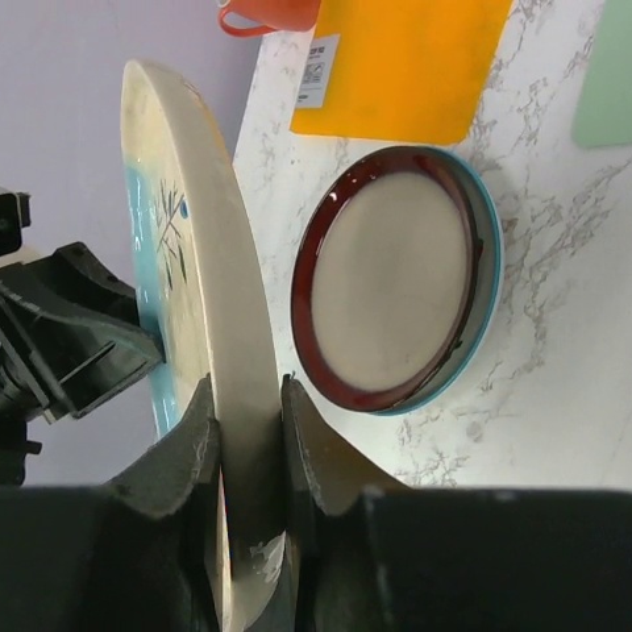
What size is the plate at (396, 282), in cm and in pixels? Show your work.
Real size ≈ 19.1 cm
Edges: (377, 412), (415, 146)
Size in the image = sqrt((415 - 377)^2 + (412 - 146)^2) = 269 px
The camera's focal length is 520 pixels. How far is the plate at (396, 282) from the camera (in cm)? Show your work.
Distance = focal length * real size / size in the image = 520 * 19.1 / 269 = 36.9 cm
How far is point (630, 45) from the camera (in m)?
0.278
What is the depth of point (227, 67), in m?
0.742
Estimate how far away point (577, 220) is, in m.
0.291
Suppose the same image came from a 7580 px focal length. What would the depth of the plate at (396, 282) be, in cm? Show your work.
Distance = focal length * real size / size in the image = 7580 * 19.1 / 269 = 538.2 cm
